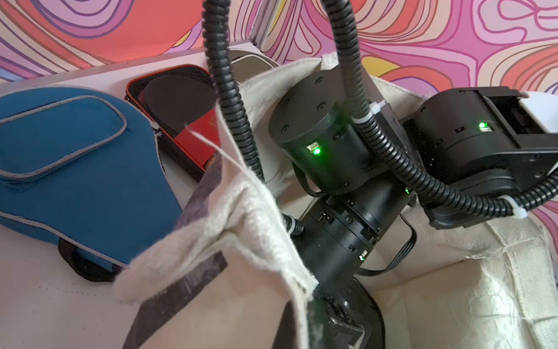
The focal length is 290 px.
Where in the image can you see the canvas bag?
[461, 327]

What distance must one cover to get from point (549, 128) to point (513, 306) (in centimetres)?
15.7

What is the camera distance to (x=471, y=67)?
1.872ft

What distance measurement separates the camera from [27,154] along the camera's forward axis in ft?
1.126

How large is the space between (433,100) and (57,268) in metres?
0.391

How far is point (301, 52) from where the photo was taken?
792mm

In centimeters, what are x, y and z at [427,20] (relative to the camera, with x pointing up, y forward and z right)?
(31.4, 58.2, 32.4)

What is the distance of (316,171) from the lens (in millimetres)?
167

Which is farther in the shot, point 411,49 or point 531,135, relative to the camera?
point 411,49

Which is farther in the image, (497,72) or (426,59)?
(426,59)

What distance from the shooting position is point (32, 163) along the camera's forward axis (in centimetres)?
34.1

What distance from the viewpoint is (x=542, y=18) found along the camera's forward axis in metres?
0.474

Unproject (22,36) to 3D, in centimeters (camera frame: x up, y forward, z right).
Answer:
(18.2, 42.2, -35.8)

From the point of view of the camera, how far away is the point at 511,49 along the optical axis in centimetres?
51.8

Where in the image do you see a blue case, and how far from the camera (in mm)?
(67, 163), 357 mm

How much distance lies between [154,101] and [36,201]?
0.209m

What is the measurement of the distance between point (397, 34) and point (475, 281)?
1.810ft

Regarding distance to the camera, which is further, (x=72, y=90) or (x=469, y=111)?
(x=72, y=90)

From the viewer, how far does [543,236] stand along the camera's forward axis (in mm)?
238
